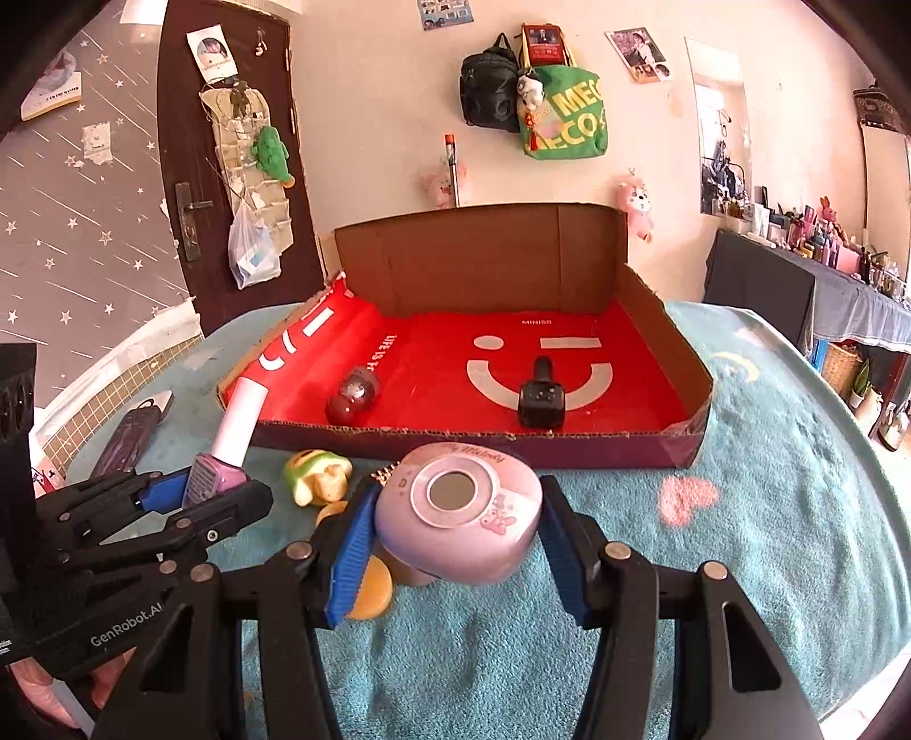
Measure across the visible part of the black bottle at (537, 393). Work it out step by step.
Physical span: about 3.4 cm
Endpoints: (519, 393), (565, 393)
Apparent span = 565 - 519 = 46 px
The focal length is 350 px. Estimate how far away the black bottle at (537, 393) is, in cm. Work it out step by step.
Distance = focal length * physical span / apparent span = 350 * 3.4 / 46 = 25.9 cm
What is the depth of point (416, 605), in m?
0.15
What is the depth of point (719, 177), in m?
0.95
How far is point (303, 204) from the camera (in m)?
1.30
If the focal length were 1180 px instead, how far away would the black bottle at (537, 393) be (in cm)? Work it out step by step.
Distance = focal length * physical span / apparent span = 1180 * 3.4 / 46 = 87.2 cm
